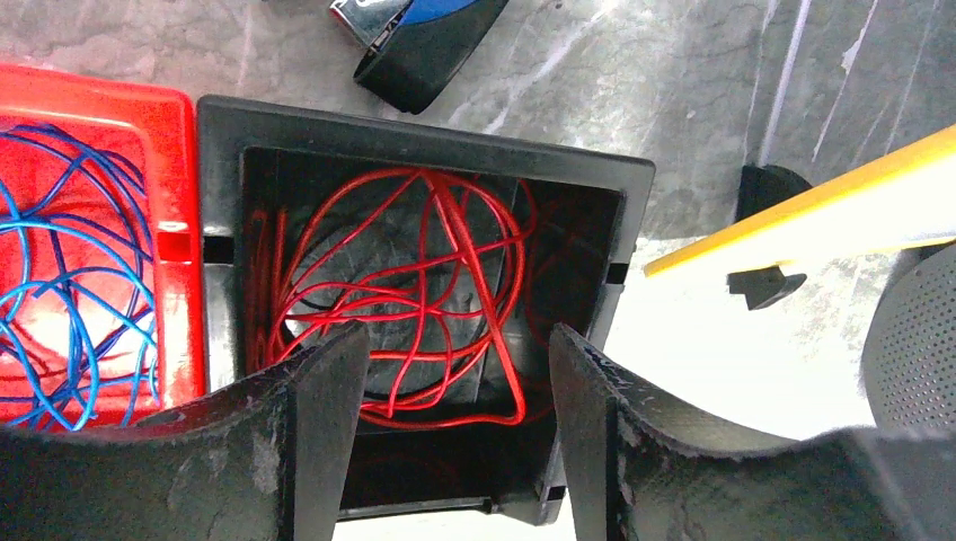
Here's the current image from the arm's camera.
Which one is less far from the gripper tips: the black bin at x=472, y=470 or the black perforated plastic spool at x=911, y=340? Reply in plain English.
Of the black bin at x=472, y=470 and the black perforated plastic spool at x=911, y=340, the fingers are closer to the black bin.
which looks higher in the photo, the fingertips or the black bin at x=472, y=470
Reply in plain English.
The fingertips are higher in the photo.
